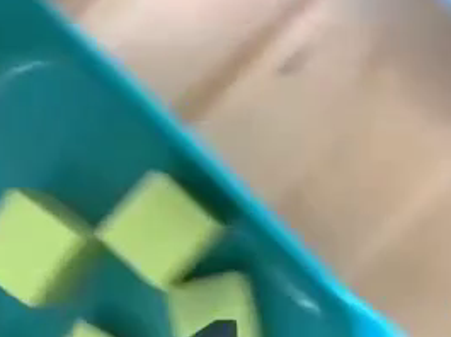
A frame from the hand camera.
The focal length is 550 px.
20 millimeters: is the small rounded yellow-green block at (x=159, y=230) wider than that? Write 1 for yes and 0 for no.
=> 1
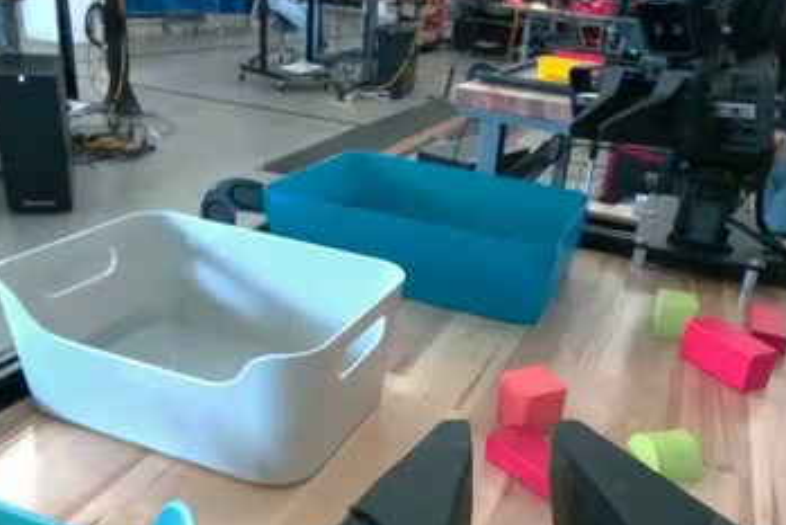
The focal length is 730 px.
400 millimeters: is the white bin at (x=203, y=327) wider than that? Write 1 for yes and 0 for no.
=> 0
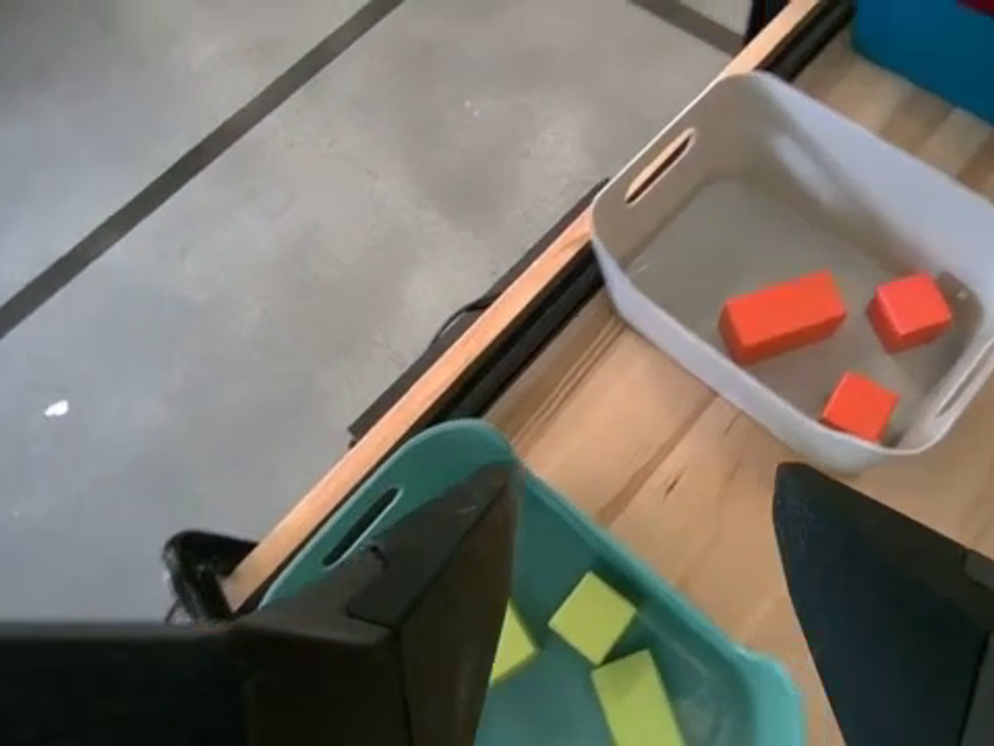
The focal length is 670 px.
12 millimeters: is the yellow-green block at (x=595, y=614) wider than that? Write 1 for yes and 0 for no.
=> 1
